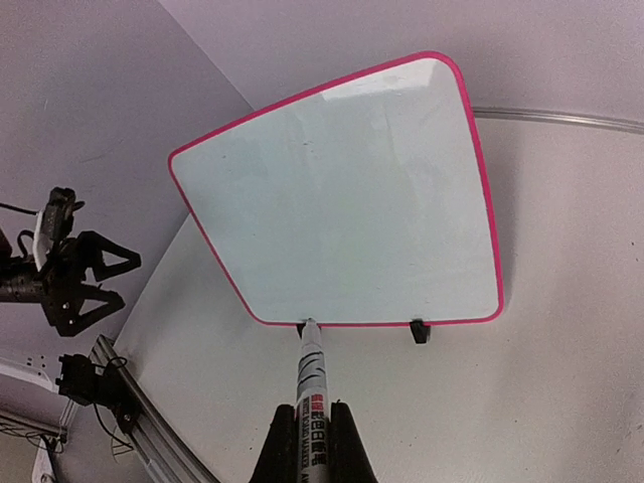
Camera-to-spot at pixel <376, 114> range?
(A) 0.44 meters
(B) 0.26 meters

(B) 0.26 meters

Give the depth of the spot at pixel <251, 306> relative to the camera.
(A) 0.50 meters
(B) 0.82 meters

(A) 0.50 meters

From this vantage point, how far off is the table at <564, 382>?
(A) 1.98 meters
(B) 0.54 meters
(C) 0.28 meters
(D) 1.03 meters

(C) 0.28 meters

Let me check the distance from the spot at pixel <389, 320> to the table at <564, 382>.
(A) 0.22 meters
(B) 0.81 meters
(C) 1.57 meters
(D) 0.42 meters

(A) 0.22 meters

Say the depth of the marker at <311, 387>.
(A) 0.05 meters
(B) 0.20 meters
(C) 0.10 meters

(C) 0.10 meters

hey which is further back, the whiteboard at <342, 201> or the spot at pixel <389, 320>
(A) the spot at pixel <389, 320>
(B) the whiteboard at <342, 201>

(A) the spot at pixel <389, 320>

